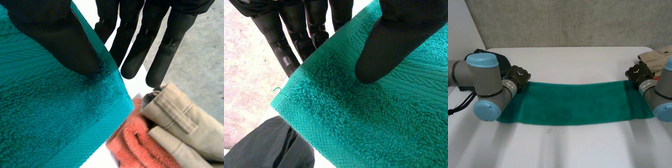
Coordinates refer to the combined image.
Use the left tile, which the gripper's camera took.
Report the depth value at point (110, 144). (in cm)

19.6 centimetres

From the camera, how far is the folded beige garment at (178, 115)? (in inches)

6.3 inches

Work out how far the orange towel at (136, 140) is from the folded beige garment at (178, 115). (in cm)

6.0 centimetres

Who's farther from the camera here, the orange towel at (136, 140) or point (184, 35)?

Point (184, 35)

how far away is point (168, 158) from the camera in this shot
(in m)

0.162 metres

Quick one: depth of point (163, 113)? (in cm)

16.8 centimetres

